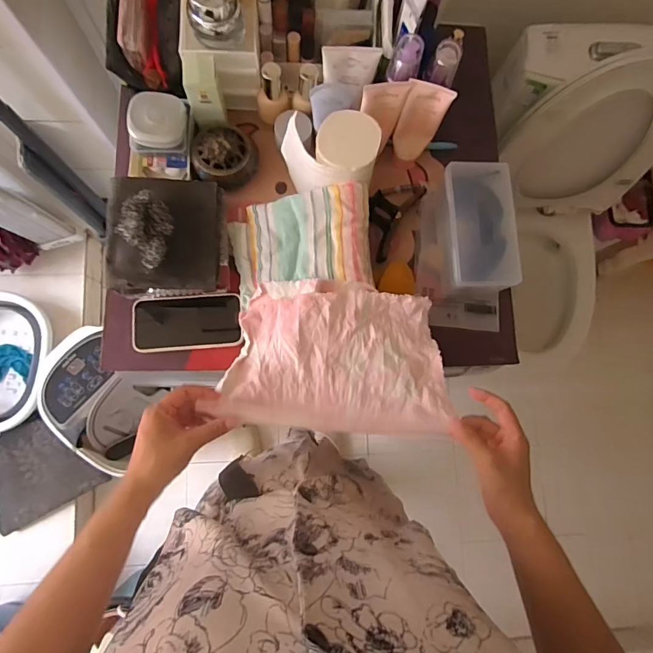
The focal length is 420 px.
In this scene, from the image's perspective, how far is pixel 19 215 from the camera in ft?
3.41

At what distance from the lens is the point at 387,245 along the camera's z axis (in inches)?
23.32

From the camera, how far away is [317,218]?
0.55m

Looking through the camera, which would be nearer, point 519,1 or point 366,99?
point 366,99

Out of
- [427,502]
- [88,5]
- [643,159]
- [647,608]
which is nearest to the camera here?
[88,5]

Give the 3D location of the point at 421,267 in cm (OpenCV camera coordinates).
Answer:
(14.2, -8.8, 63.0)

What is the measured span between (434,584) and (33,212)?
1189mm

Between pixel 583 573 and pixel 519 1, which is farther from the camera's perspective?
pixel 583 573

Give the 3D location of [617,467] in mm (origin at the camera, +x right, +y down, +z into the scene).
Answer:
(1112, 539, 1610)

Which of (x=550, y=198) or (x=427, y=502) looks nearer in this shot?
(x=550, y=198)

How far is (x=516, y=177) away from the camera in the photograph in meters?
0.96

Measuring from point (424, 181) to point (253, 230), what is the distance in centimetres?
27.4

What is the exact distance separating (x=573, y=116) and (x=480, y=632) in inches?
35.69

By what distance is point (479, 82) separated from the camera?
694mm

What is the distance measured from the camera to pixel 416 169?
645mm

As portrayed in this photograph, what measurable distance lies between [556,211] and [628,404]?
0.94m

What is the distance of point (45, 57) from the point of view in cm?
74.3

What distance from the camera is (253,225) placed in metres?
0.57

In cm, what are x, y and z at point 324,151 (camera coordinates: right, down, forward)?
(-0.2, -21.5, 51.8)

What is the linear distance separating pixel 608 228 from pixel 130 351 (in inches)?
48.45

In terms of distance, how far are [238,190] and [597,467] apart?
5.790 feet

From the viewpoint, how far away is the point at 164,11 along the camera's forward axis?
55.5 centimetres

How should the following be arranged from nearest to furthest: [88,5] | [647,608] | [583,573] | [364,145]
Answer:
[364,145]
[88,5]
[647,608]
[583,573]
